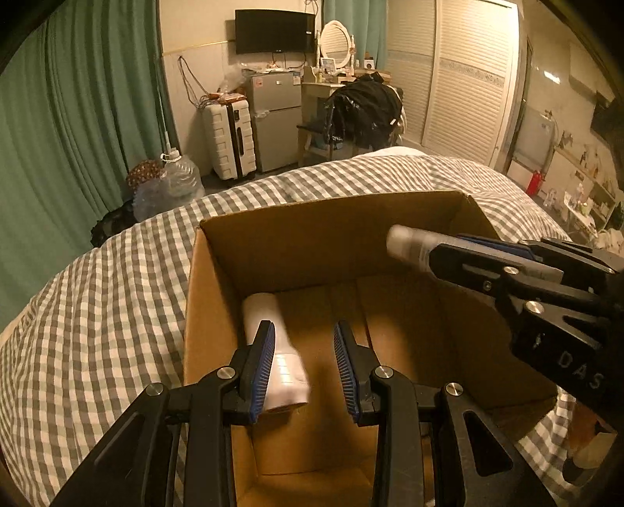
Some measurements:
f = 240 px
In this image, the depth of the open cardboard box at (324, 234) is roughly 7.1 in.
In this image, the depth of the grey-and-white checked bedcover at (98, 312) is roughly 7.1 in.
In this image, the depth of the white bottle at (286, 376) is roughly 6.2 in.
